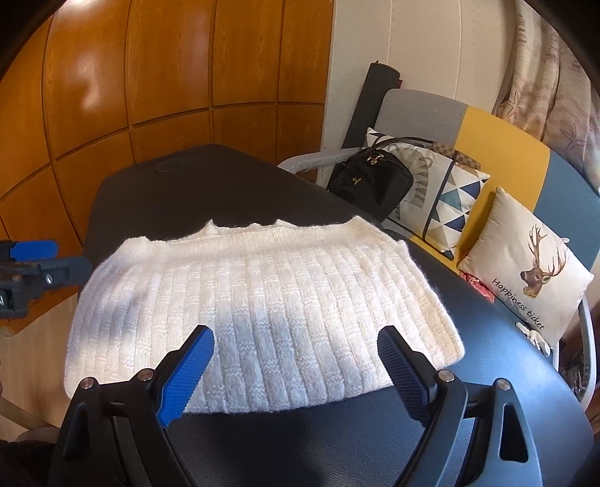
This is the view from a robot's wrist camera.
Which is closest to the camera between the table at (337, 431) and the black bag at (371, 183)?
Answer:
The table
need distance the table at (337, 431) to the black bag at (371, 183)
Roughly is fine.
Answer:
0.70 m
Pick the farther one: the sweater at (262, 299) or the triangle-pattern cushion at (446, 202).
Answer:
The triangle-pattern cushion
